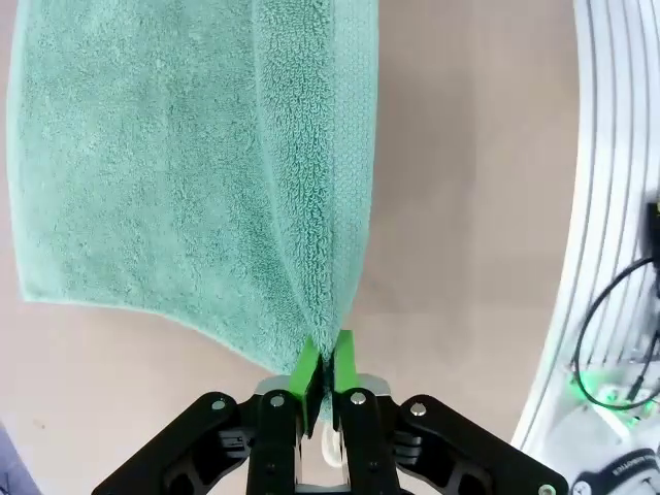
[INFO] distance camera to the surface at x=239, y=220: 0.223 meters.
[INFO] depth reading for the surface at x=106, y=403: 0.284 meters.
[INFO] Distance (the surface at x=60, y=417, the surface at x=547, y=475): 0.429 meters.
